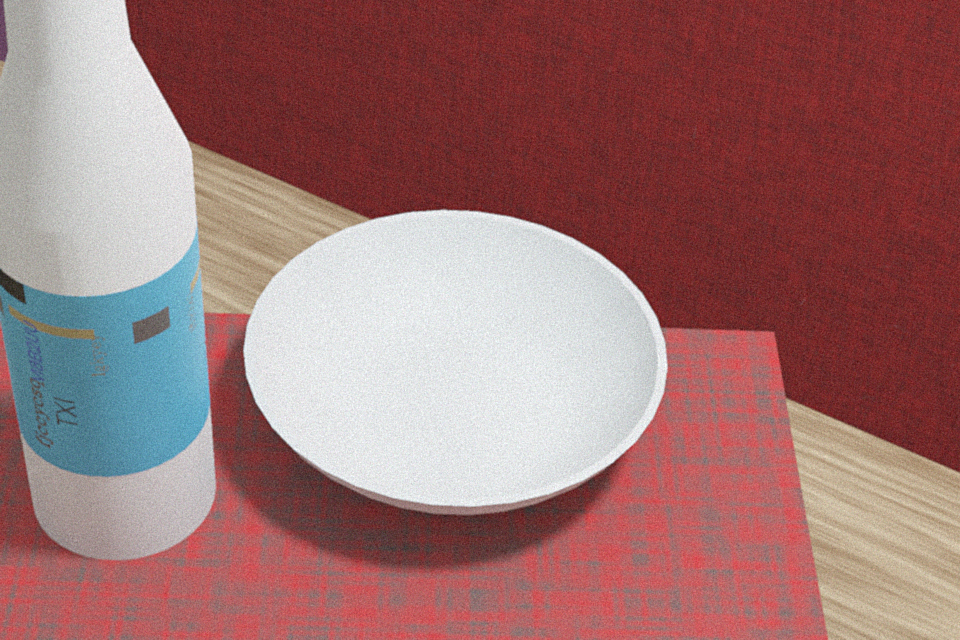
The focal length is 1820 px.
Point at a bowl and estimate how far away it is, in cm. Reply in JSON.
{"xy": [455, 361], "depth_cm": 65.3}
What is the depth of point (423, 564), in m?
0.59
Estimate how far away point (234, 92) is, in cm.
125.2
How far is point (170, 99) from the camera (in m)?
1.29
